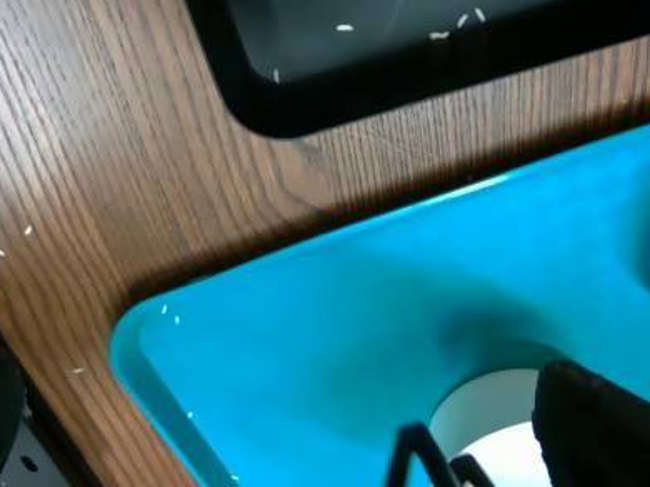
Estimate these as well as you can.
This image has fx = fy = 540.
<question>Along the gripper's pointing direction, how far is the fingertip plane from the teal tray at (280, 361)? Measure in inches. No need to be exact.</question>
<answer>7</answer>
